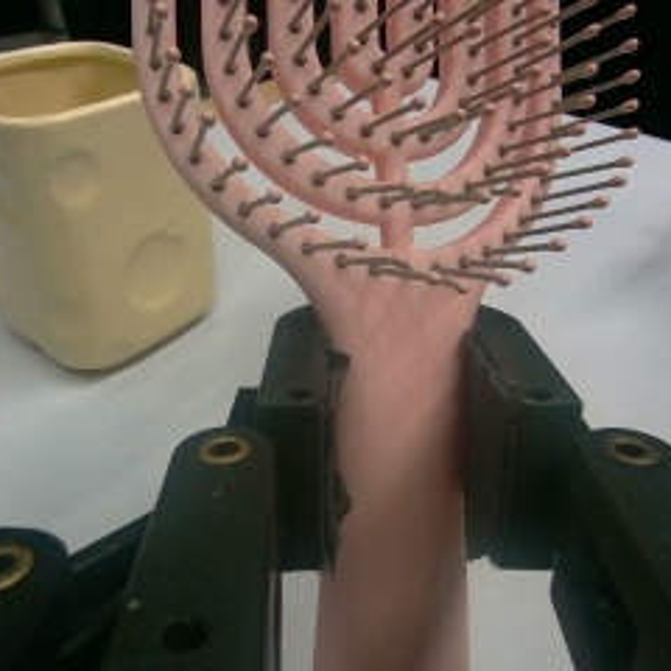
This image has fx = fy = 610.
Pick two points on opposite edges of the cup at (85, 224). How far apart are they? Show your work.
Actual size ≈ 13.0 cm
Edge pixels: (18, 52), (136, 354)
Size in the image = √((136 − 18)² + (354 − 52)²) = 324 px
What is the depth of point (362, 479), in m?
0.090
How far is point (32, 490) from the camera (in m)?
0.210
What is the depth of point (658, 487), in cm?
6.3
